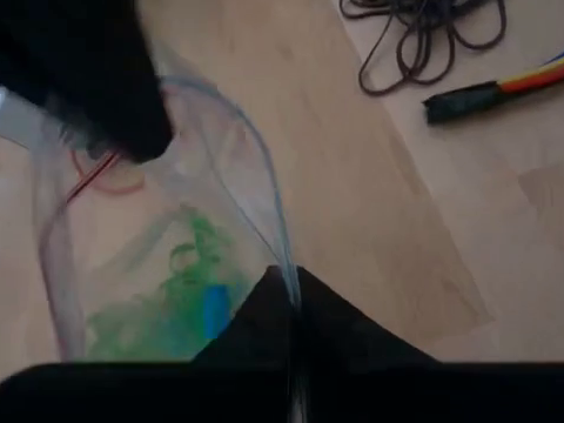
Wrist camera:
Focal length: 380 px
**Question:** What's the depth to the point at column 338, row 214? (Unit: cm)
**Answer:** Depth: 24.6 cm.

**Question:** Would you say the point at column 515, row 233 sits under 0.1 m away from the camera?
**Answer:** No

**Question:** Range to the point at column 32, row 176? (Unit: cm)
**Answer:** Roughly 39.1 cm from the viewpoint.

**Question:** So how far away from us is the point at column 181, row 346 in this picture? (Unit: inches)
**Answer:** Estimated at 10.2 in.

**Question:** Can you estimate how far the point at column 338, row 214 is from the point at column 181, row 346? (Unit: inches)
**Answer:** approx 5.5 in

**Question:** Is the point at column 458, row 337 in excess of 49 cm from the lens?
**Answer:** No

